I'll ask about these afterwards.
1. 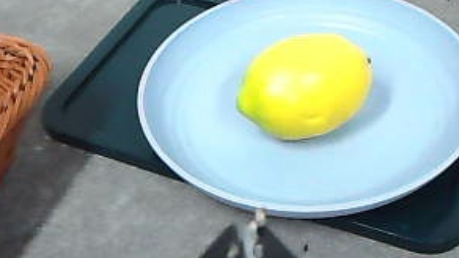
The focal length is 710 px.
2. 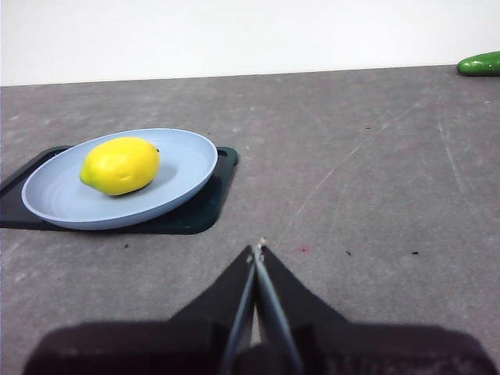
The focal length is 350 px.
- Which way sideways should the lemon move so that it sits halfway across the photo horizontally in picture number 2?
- right
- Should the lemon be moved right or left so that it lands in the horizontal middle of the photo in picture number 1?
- left
